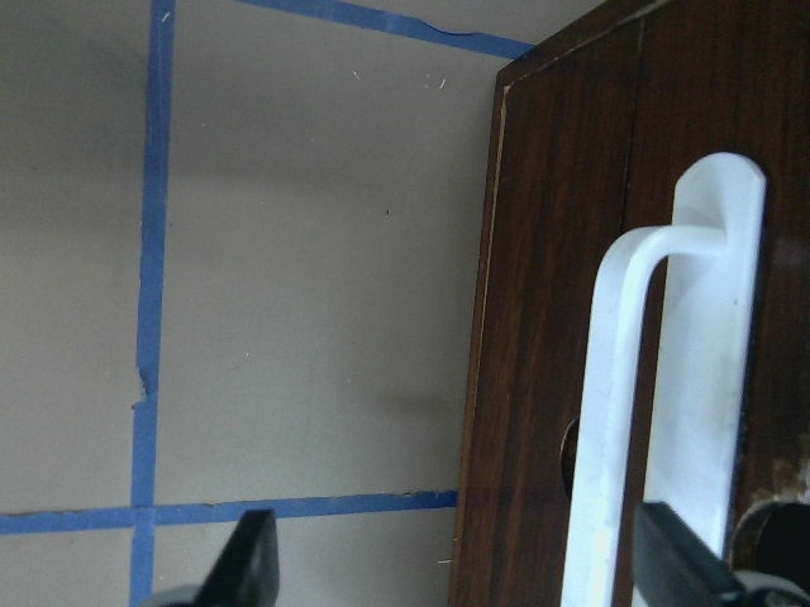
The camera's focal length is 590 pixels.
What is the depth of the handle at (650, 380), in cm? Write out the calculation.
Real size ≈ 3.9 cm
Edges: (585, 373), (741, 390)
Size in the image = √((741 - 585)² + (390 - 373)²) = 157 px
Distance from the camera = focal length × real size / size in the image = 590 × 3.9 / 157 = 14.7 cm
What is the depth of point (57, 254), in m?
0.254
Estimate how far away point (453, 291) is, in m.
0.315
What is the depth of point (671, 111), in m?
0.188
